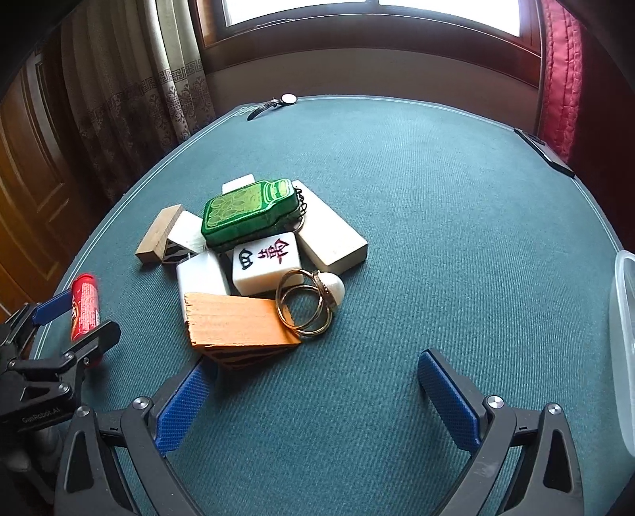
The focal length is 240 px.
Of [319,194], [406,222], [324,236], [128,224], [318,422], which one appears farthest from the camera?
[128,224]

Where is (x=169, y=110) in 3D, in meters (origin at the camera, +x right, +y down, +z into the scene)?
(-0.484, -0.550, 0.542)

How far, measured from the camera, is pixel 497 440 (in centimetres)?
4.6

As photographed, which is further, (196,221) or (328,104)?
(328,104)

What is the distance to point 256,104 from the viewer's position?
0.48m

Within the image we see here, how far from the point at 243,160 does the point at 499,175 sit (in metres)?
0.30

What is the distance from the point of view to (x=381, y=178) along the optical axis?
203 mm

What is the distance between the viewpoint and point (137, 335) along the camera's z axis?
137 mm

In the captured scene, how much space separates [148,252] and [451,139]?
372mm

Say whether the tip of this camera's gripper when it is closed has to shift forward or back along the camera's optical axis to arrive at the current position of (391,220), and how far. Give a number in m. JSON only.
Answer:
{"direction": "forward", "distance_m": 0.041}

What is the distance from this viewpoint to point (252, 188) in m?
0.15

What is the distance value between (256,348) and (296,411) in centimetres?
3.6

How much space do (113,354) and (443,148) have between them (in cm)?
39.0

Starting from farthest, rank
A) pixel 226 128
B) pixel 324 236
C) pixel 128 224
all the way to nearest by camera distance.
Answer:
1. pixel 226 128
2. pixel 128 224
3. pixel 324 236

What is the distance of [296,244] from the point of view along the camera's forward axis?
0.507ft

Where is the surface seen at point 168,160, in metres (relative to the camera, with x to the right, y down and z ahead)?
(-0.260, -0.206, 0.330)

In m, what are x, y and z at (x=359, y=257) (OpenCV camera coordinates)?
(0.024, -0.013, 0.145)

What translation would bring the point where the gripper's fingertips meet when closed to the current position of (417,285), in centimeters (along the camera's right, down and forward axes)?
(5.8, -3.3, 0.8)

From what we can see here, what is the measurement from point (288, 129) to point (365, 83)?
0.41 metres

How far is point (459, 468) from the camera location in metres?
0.08

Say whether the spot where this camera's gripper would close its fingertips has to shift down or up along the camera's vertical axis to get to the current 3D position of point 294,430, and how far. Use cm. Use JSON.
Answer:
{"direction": "down", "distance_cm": 3.5}

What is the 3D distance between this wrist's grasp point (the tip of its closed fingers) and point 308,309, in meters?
0.02

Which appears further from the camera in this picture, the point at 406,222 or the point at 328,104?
the point at 328,104

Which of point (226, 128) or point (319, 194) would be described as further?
point (226, 128)

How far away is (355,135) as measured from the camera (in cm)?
26.7

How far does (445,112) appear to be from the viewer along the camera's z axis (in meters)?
0.34

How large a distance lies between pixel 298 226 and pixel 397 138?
0.21 meters
